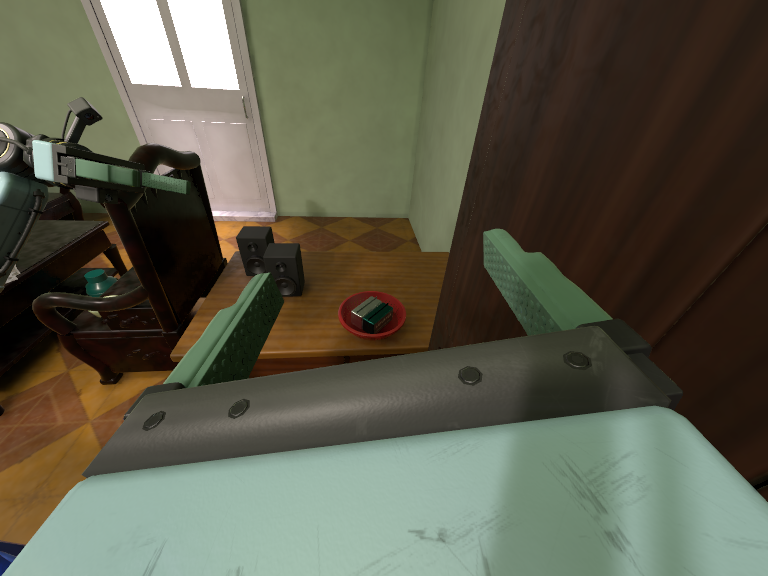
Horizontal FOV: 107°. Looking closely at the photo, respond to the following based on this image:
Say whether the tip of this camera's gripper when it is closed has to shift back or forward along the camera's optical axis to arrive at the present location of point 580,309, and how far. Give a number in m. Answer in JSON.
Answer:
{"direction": "back", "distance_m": 0.068}

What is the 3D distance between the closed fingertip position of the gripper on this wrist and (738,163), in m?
0.201

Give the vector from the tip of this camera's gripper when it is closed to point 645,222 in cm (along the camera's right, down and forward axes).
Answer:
(18.8, -3.6, 4.9)

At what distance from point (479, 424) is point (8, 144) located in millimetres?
667

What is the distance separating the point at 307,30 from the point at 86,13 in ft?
5.157

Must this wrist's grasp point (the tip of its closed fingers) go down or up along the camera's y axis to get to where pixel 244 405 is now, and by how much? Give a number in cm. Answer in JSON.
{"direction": "down", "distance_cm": 3.6}

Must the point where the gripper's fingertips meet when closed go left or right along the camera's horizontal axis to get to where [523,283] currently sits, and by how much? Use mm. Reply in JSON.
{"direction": "right", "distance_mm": 53}

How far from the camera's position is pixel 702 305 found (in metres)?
0.174

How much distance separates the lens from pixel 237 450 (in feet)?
0.180

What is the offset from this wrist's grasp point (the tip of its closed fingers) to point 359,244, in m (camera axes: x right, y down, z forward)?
(-0.233, -0.411, 2.620)

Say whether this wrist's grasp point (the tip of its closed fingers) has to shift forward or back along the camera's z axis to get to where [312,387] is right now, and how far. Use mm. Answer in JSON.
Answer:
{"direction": "back", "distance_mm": 88}

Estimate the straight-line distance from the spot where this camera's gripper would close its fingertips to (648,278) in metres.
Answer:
0.194

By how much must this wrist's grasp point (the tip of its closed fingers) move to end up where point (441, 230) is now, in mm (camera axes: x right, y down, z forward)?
(430, -416, 1973)

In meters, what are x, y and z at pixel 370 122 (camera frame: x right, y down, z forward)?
(-0.128, -1.574, 2.725)

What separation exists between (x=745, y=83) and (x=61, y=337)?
194.2cm

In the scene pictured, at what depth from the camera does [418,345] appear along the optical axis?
4.108ft

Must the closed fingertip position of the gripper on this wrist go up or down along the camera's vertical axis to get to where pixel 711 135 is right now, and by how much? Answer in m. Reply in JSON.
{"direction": "up", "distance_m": 0.077}

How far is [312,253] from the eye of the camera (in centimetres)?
181.8

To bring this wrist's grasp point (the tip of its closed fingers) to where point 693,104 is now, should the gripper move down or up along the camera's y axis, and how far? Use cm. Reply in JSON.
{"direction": "up", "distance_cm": 10.0}

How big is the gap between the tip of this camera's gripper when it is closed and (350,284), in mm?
1438
